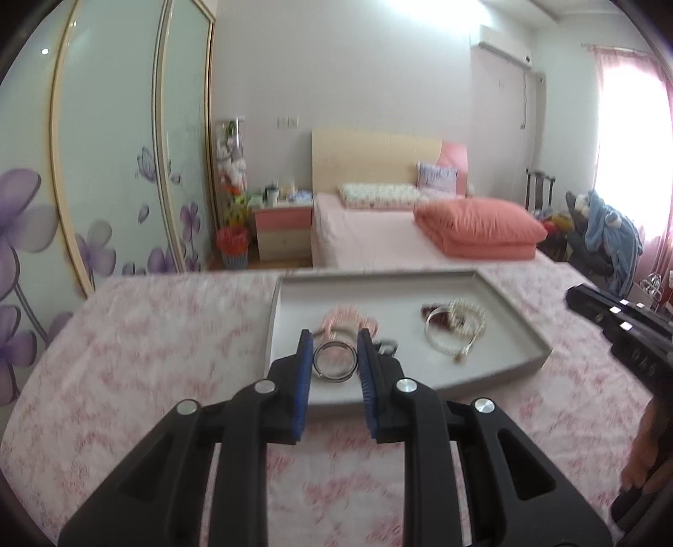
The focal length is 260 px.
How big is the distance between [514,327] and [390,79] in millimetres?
2320

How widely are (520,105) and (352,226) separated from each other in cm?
262.3

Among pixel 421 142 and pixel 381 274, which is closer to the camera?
pixel 381 274

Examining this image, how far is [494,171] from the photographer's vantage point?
7.472 ft

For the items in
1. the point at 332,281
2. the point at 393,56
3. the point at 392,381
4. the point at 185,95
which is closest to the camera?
the point at 392,381

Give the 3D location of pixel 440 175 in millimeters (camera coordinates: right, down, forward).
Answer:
(927, -879, 2040)

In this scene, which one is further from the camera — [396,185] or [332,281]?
[396,185]

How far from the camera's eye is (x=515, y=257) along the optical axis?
119.5 centimetres

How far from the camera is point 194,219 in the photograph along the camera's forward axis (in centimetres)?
164.5

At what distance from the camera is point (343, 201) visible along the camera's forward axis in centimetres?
193.5

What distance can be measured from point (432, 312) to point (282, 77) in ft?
7.28

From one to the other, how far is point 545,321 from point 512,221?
1.08 meters

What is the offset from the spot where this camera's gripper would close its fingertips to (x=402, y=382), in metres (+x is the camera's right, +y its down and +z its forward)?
(0.021, -0.001, -0.056)

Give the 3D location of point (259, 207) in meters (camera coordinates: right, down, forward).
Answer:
(-0.579, -0.508, 1.865)

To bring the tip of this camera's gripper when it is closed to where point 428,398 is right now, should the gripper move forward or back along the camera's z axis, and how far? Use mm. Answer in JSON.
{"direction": "back", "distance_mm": 63}

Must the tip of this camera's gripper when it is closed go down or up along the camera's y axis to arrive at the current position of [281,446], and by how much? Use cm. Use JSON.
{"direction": "down", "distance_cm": 11.2}

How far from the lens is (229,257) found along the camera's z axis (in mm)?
1865

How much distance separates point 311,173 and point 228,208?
762 mm

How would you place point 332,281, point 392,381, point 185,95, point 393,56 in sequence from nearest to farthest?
point 392,381, point 332,281, point 185,95, point 393,56

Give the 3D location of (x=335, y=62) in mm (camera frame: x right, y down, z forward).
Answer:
(-4, -1792, 1637)

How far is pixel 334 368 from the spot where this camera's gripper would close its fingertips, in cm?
14.6

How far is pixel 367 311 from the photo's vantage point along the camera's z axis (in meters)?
0.35

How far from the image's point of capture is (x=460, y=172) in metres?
2.14

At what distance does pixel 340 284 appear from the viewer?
376mm

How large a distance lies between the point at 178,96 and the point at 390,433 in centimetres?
191.4

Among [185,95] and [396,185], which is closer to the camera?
[185,95]

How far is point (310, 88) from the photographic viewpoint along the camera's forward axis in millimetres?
1742
